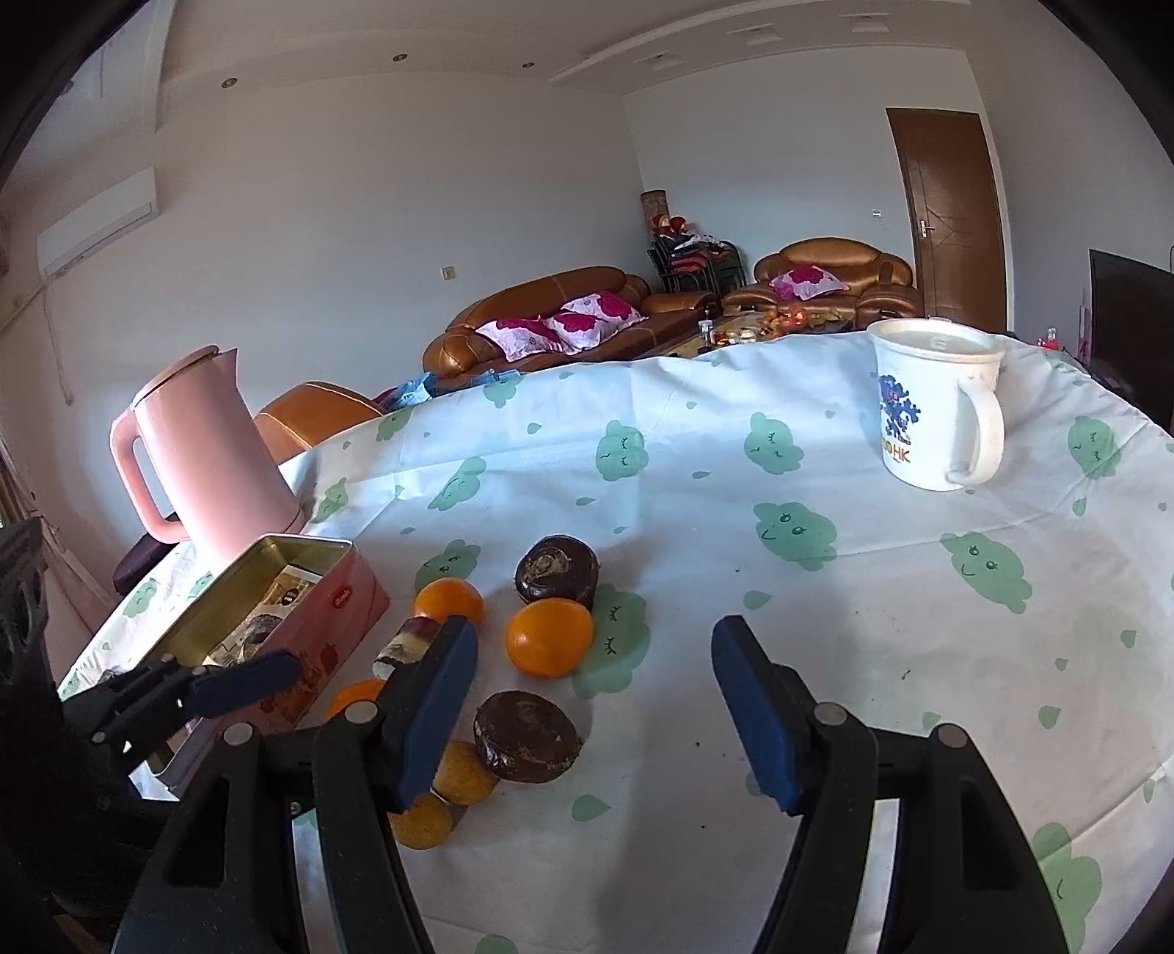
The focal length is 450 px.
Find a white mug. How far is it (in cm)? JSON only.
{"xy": [935, 365], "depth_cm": 19.0}
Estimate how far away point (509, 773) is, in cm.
13.6
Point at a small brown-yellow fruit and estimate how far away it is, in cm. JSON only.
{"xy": [462, 780], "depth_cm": 13.7}
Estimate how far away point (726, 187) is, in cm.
329.6
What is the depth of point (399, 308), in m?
2.431
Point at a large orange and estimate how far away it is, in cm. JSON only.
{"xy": [548, 634], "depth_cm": 18.7}
